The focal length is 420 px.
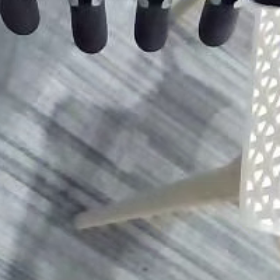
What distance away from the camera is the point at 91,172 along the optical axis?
66.9cm

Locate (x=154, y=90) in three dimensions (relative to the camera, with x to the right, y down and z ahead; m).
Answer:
(0.024, -0.085, 0.707)

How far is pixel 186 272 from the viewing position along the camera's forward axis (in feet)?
2.26

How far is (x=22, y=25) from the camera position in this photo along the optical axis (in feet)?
0.54

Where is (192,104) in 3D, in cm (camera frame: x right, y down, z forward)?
(9.0, -6.3, 71.9)

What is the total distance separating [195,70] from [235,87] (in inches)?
3.20

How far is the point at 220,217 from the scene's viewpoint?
2.325 feet

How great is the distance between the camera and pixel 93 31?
0.17 metres

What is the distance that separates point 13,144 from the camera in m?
0.65

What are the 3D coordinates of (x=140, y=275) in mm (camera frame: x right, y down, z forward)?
(2, 205, 671)

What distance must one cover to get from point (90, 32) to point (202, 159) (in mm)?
563

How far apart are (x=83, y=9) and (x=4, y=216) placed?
53.1cm

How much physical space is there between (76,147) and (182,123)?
7.07 inches

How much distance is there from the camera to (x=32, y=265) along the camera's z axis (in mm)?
639

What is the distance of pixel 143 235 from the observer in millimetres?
678

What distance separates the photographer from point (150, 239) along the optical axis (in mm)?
680
